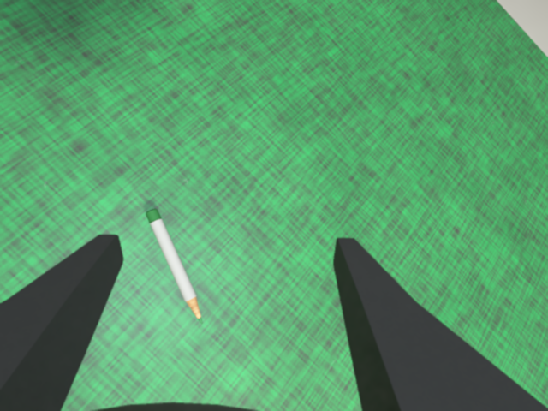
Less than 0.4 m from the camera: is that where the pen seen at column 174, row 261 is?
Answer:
Yes.
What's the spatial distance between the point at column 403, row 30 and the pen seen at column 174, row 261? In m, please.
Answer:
0.365 m.
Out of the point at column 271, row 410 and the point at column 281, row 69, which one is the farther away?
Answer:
The point at column 281, row 69.
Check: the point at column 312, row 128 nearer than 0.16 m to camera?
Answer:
No.
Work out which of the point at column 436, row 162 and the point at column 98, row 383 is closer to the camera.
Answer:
The point at column 98, row 383.
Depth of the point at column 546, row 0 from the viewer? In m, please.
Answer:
1.764 m.
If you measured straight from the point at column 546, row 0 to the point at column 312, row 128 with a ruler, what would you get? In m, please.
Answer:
2.111 m.
